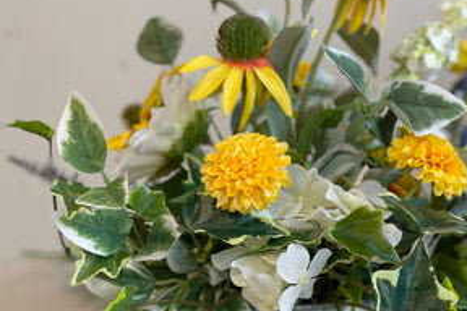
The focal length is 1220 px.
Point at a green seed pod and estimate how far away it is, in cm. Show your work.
Location: (244, 38)
Endpoints: (218, 44), (269, 33)
Apparent span = sqrt((269 - 218)**2 + (44 - 33)**2) = 52 px
True span ~ 3.4 cm
Depth = focal length * true span / apparent span = 1220 * 3.4 / 52 = 79.8 cm
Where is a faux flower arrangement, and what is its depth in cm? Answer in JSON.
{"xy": [287, 180], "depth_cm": 74.1}
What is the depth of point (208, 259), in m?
0.80
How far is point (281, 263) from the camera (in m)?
0.73
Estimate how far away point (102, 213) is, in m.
0.72
